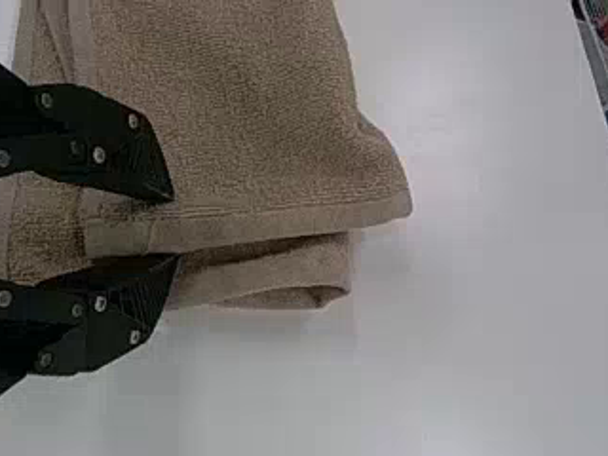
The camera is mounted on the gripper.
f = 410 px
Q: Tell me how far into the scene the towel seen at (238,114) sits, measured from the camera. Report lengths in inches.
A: about 9.1 in
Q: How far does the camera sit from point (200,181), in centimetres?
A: about 22.1 cm
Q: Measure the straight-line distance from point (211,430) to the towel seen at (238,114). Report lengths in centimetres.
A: about 16.0 cm
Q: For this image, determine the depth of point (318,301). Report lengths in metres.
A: about 0.216 m
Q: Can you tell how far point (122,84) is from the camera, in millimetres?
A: about 231 mm
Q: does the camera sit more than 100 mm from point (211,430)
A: yes
